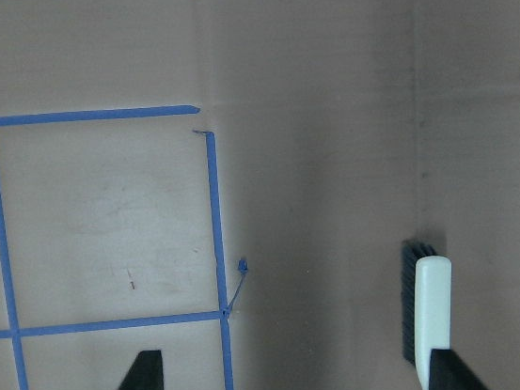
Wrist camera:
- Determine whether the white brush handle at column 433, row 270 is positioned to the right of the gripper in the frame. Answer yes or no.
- yes
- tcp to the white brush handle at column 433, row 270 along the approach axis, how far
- 0.305 m
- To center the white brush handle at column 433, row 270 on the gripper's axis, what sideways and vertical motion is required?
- right by 0.165 m, down by 0.050 m
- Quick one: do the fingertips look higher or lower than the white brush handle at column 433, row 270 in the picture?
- lower
